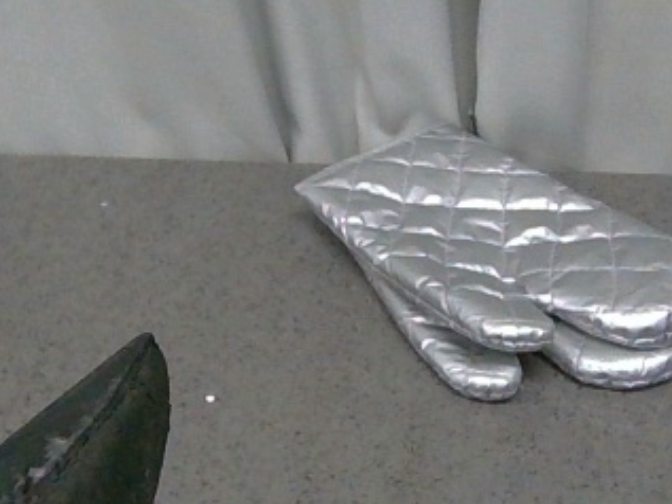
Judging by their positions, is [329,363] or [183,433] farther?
[329,363]

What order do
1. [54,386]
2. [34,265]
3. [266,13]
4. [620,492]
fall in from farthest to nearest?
[266,13] > [34,265] > [54,386] > [620,492]

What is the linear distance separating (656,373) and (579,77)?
253 millimetres

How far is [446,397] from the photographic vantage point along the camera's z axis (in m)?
0.48

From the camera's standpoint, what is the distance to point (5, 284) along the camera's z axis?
583 mm

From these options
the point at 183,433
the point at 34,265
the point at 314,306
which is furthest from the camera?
the point at 34,265

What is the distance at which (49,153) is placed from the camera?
726mm

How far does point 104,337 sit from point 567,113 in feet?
1.22

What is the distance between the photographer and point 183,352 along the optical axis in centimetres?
52.2

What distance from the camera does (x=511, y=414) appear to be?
47.0 centimetres

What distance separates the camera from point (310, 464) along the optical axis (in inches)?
17.65

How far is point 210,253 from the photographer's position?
604 millimetres

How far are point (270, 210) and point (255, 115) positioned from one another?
0.08 meters

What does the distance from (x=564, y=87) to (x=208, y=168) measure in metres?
0.29

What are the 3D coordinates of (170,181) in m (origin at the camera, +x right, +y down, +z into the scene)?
(-0.129, -0.057, 0.686)

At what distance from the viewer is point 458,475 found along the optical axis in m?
0.44

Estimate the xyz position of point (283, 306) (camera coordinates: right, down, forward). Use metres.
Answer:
(-0.033, 0.034, 0.556)

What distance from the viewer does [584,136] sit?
664 mm

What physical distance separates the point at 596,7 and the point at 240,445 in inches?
15.57

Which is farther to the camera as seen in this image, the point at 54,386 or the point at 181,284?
the point at 181,284

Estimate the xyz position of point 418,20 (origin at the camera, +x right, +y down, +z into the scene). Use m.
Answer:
(0.061, -0.170, 0.608)

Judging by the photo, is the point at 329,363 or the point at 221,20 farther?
the point at 221,20

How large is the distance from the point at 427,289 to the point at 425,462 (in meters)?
0.10
